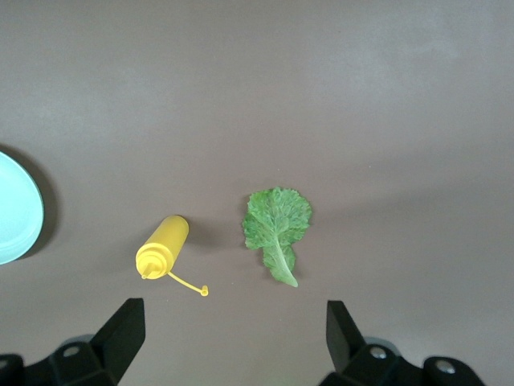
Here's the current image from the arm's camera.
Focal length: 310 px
Prompt: Would shifting the gripper slightly leftward, as seen by the camera, bring it nearer to the yellow squeeze bottle at (156, 257)?
a. yes
b. no
Response: a

Prompt: Suppose the yellow squeeze bottle at (156, 257) gets carried past the green lettuce leaf to its far side. Would it go left or right across the image?
a. right
b. left
Response: a

